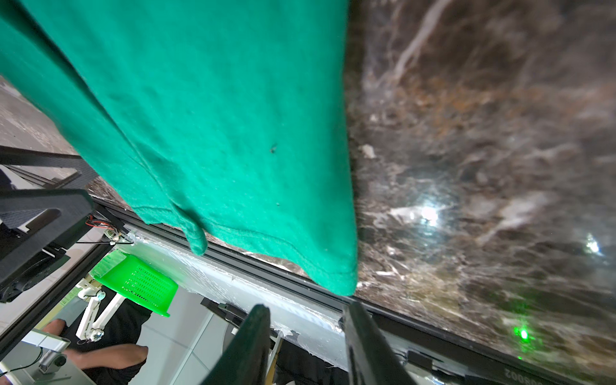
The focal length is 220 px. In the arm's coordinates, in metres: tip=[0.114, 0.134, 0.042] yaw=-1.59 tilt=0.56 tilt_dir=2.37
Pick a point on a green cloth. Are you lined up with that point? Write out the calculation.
Green cloth: pixel (191, 94)
Going straight down, the gripper lands at: (329, 256)
Gap right in the image: about -0.054 m
Gap up in the image: about 0.070 m
Image right, in the arm's axes = (cos(yaw), sin(yaw)) = (cos(-1.59), sin(-1.59)) = (-0.019, -1.000)
Image up, in the arm's axes = (-sin(yaw), cos(yaw)) = (1.000, -0.019)
Move = gap right * image right + gap up * image up = -0.054 * (-0.019, -1.000) + 0.070 * (1.000, -0.019) = (0.071, 0.053) m
Goal = tip + move = (0.114, 0.134) + (0.071, 0.053) = (0.185, 0.187) m
Distance to move = sqrt(0.071^2 + 0.053^2) = 0.089 m
Lined up (within 0.02 m)? 0.089 >= 0.02, so no
